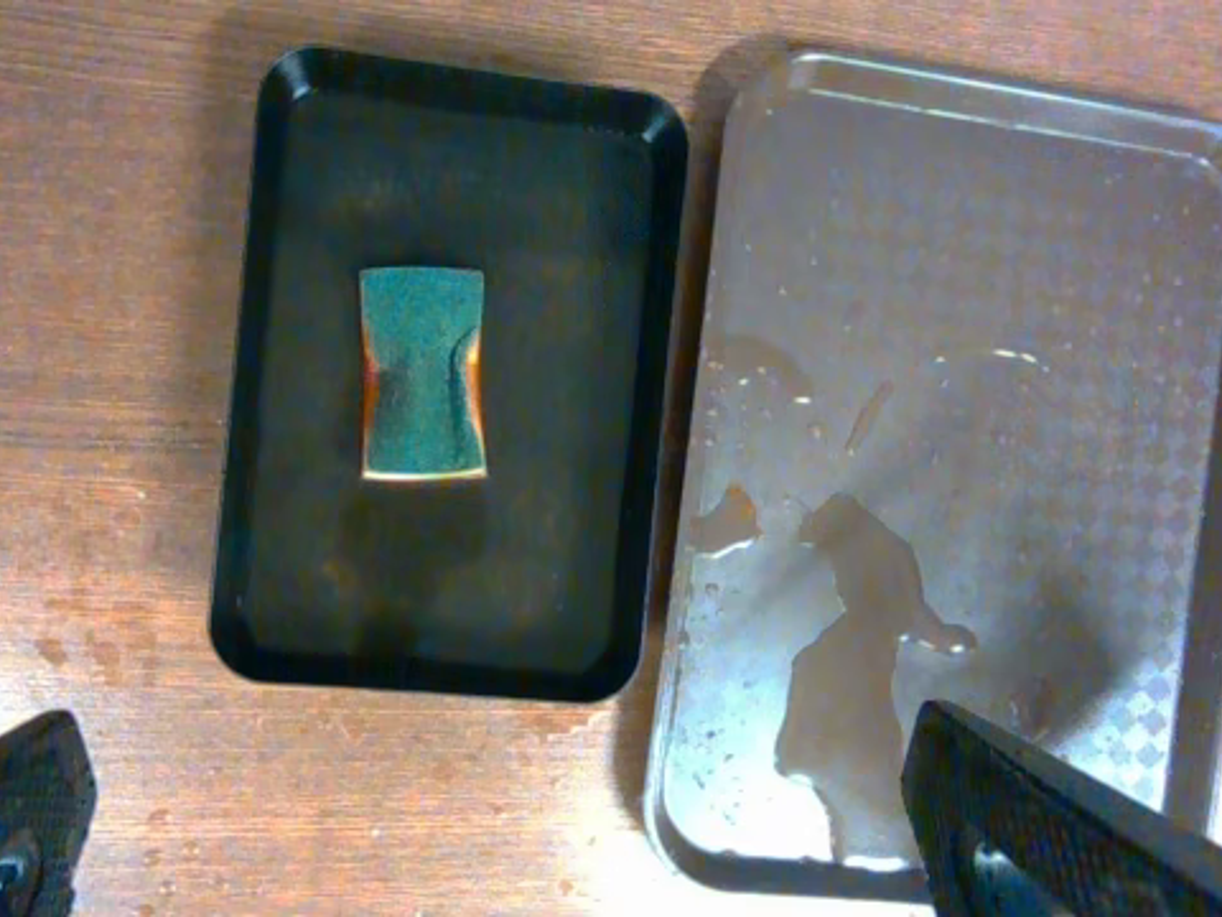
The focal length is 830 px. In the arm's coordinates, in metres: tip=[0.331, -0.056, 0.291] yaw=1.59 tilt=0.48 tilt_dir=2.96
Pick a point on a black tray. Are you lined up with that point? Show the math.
Black tray: pixel (426, 587)
Where the gripper would land: (439, 536)
Gap right in the picture ≈ -0.005 m
Gap up in the picture ≈ -0.024 m
Picture right, in the arm's axes = (cos(yaw), sin(yaw)) = (cos(1.59), sin(1.59)) = (-0.019, 1.000)
Picture up, in the arm's axes = (-sin(yaw), cos(yaw)) = (-1.000, -0.019)
Move = gap right · picture right + gap up · picture up = -0.005 · (-0.019, 1.000) + (-0.024) · (-1.000, -0.019) = (0.024, -0.005) m
Target = tip + move = (0.331, -0.056) + (0.024, -0.005) = (0.355, -0.061) m
Distance to move = √(0.024² + (-0.005)²) = 0.025 m
Lined up (within 0.02 m)? 0.025 ≥ 0.02, so no
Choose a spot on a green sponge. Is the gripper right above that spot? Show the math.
Green sponge: pixel (418, 301)
Where the gripper would land: (439, 536)
Gap right in the picture ≈ -0.011 m
Gap up in the picture ≈ 0.106 m
Picture right, in the arm's axes = (cos(yaw), sin(yaw)) = (cos(1.59), sin(1.59)) = (-0.019, 1.000)
Picture up, in the arm's axes = (-sin(yaw), cos(yaw)) = (-1.000, -0.019)
Move = gap right · picture right + gap up · picture up = -0.011 · (-0.019, 1.000) + 0.106 · (-1.000, -0.019) = (-0.106, -0.013) m
Target = tip + move = (0.331, -0.056) + (-0.106, -0.013) = (0.225, -0.069) m
Distance to move = √((-0.106)² + (-0.013)²) = 0.107 m
Lined up (within 0.02 m)? 0.107 ≥ 0.02, so no
